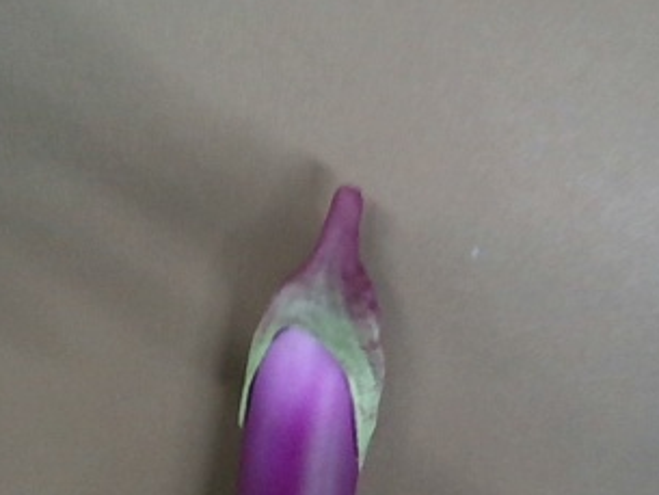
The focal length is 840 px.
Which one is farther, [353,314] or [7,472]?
[7,472]

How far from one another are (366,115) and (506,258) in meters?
0.06

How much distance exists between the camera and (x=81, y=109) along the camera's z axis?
0.777ft

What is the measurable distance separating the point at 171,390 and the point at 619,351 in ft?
0.45

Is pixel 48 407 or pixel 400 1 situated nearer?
pixel 400 1

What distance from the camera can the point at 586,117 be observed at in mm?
237

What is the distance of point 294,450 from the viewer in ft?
0.73

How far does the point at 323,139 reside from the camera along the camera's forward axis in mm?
239

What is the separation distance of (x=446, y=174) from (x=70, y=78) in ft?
0.34

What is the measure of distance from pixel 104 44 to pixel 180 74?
2.0 centimetres

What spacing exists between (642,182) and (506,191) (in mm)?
41

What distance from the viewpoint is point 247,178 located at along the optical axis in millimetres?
241

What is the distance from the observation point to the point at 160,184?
0.24 meters

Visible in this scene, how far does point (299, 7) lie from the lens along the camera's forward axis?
0.757 ft

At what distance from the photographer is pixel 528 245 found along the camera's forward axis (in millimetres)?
246

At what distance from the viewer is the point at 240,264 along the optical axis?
247 millimetres

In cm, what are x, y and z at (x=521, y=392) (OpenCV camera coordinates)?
(6.1, 4.6, 25.7)

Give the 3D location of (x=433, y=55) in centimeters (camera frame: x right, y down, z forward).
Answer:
(2.9, -5.3, 23.3)

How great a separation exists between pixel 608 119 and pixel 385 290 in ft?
0.27

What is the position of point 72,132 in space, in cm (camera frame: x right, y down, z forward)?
(-6.8, -3.1, 23.8)

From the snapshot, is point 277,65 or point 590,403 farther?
point 590,403
